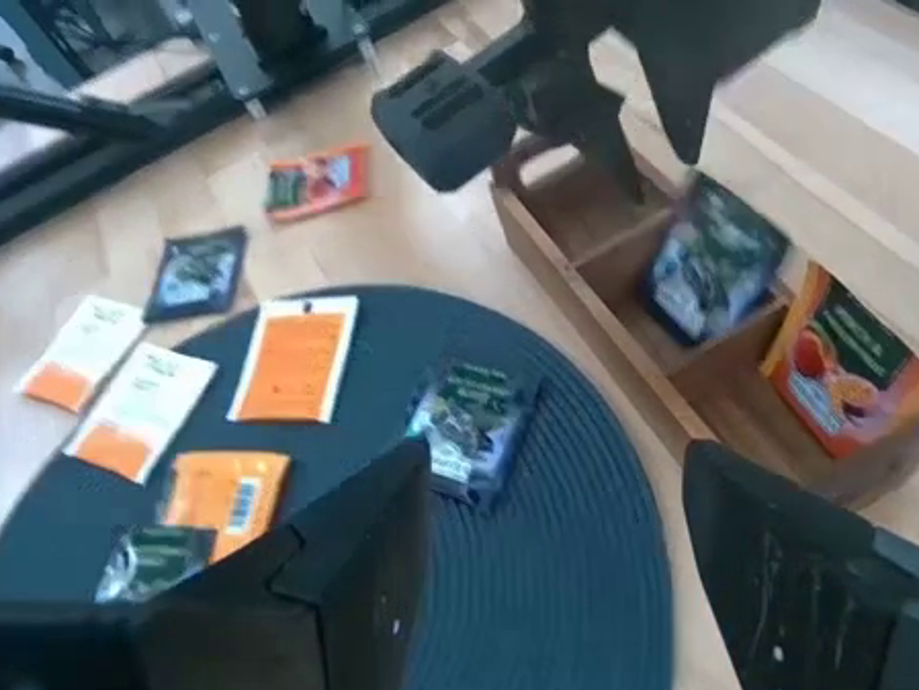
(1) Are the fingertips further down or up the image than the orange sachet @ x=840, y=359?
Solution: The fingertips are further down in the image.
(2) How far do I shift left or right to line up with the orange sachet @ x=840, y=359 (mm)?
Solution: I'd say 127 millimeters right.
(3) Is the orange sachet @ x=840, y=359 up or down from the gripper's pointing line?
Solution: You'd move down.
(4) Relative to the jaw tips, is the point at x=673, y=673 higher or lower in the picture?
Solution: In the picture, the point at x=673, y=673 appears lower than the jaw tips.
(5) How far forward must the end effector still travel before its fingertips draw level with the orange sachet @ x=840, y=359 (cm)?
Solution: The orange sachet @ x=840, y=359 is 15.7 centimeters ahead.
